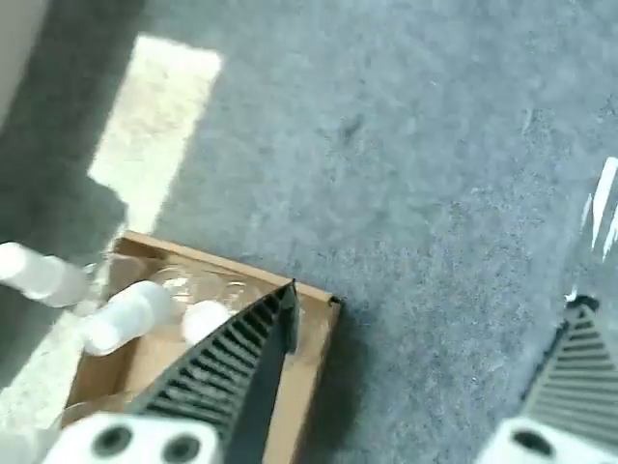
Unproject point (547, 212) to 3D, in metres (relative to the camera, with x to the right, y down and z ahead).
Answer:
(0.146, -0.012, 0.268)

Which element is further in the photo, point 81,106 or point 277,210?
point 81,106

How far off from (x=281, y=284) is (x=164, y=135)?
0.554 feet

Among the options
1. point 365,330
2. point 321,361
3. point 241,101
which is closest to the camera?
point 321,361

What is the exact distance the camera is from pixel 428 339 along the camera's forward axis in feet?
0.91

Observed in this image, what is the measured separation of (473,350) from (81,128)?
0.35m

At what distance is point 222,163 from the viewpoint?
0.33m

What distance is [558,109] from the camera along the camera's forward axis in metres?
0.27

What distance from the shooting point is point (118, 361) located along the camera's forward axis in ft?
1.06

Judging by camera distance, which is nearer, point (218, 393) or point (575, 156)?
point (218, 393)

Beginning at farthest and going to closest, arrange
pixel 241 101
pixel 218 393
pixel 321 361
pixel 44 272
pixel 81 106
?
1. pixel 81 106
2. pixel 241 101
3. pixel 321 361
4. pixel 44 272
5. pixel 218 393

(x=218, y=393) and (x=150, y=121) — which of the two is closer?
(x=218, y=393)

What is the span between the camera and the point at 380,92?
30.4cm

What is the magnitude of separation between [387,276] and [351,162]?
3.24 inches

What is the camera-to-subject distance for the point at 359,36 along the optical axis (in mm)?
313

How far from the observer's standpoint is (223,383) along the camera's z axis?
93 mm

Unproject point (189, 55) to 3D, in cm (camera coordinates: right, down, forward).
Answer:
(-9.5, -14.1, 34.9)

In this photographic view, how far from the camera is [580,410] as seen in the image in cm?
8.0

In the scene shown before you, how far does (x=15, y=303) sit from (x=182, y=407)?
354 mm

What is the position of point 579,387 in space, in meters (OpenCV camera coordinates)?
(0.053, 0.030, 0.086)

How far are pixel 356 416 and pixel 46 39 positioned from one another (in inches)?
16.09

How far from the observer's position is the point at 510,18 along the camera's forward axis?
11.29 inches

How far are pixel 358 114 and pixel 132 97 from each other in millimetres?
189
